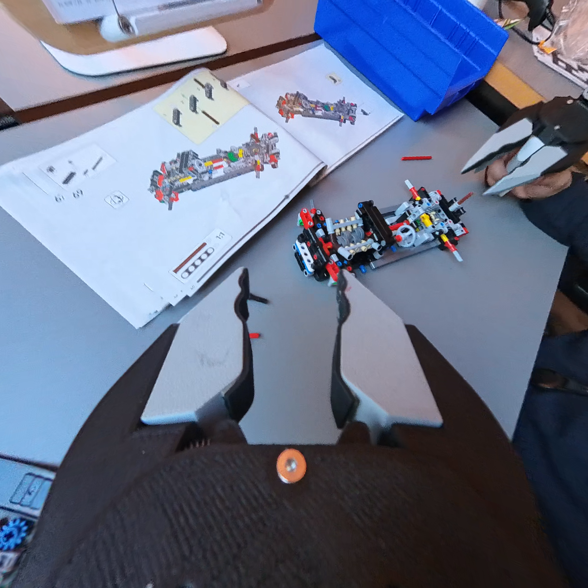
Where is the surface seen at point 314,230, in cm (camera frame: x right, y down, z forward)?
(2.2, -6.9, 26.8)

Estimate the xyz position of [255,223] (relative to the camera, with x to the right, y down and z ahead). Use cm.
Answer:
(-3.9, -7.2, 25.1)

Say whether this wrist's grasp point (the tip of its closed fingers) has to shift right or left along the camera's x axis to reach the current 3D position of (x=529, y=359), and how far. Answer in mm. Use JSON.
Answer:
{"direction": "right", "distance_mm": 294}

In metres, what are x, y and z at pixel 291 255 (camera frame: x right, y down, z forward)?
(-0.003, -0.042, 0.273)

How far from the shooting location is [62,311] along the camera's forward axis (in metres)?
0.196

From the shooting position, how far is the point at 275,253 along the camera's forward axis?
268 millimetres

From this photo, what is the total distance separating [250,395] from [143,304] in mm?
176

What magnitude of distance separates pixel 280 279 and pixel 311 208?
107 mm

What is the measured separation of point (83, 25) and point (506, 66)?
0.670 meters

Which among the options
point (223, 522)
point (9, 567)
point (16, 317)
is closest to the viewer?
point (223, 522)

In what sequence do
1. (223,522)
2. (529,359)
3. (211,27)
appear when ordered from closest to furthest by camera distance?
(223,522)
(529,359)
(211,27)

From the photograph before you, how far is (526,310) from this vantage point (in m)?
0.339

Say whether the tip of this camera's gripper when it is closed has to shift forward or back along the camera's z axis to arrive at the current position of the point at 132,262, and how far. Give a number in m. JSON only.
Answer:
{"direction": "forward", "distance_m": 0.067}

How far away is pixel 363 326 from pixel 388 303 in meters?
0.209

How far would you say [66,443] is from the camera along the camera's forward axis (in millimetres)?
169

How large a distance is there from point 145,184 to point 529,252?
0.542 metres

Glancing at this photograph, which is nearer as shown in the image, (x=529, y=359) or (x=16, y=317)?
(x=16, y=317)

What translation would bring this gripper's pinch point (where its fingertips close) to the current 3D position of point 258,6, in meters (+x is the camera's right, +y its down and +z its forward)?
(-0.045, -0.353, 0.163)

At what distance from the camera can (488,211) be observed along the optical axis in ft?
1.315

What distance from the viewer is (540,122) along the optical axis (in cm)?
31.7

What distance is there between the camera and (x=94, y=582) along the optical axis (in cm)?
3.7

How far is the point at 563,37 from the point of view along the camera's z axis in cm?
53.2

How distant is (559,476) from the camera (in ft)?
0.900

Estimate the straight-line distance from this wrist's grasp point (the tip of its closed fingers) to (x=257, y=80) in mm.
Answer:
364

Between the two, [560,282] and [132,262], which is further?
[560,282]

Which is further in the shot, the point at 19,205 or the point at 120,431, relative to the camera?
the point at 19,205

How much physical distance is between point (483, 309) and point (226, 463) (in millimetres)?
373
